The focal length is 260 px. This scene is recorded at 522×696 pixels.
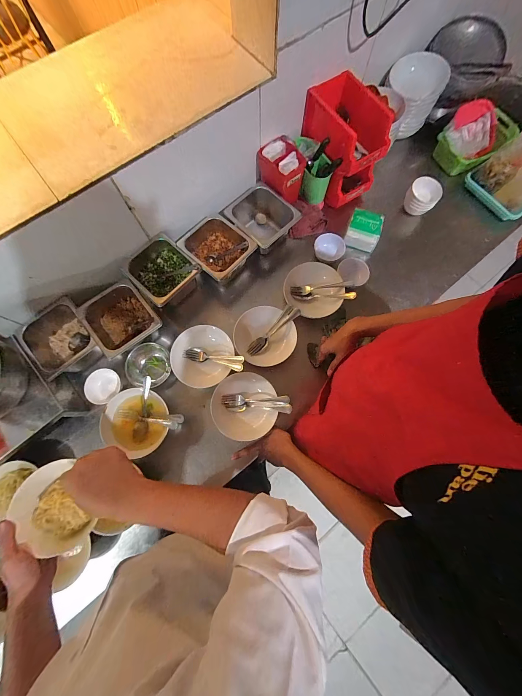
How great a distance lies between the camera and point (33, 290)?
639 mm

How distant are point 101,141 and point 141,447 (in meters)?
0.71

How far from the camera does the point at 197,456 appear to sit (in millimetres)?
710

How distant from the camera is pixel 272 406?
0.68 m

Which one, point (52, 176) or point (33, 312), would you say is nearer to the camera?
point (52, 176)

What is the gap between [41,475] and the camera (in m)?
0.51

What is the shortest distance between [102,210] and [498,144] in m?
1.29

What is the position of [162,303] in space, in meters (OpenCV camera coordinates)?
(-0.262, -0.117, 0.703)

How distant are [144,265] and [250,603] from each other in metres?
0.79

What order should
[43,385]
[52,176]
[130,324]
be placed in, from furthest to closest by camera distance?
[130,324]
[43,385]
[52,176]

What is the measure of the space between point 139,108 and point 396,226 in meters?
0.85

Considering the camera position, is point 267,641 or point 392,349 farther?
point 392,349

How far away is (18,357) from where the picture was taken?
0.62 meters

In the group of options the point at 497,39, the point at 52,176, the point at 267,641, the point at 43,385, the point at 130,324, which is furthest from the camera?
the point at 497,39

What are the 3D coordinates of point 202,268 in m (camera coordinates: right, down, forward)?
(-0.160, -0.219, 0.725)

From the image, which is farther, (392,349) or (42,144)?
(42,144)

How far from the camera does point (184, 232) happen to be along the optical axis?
0.81 m

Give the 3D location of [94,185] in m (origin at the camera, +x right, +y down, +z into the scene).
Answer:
(-0.346, -0.336, 0.548)

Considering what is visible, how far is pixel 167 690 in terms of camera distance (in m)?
0.23

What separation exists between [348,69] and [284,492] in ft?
5.69

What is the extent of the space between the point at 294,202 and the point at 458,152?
576mm

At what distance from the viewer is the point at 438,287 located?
81.8 cm

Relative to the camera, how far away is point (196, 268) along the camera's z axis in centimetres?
71.8
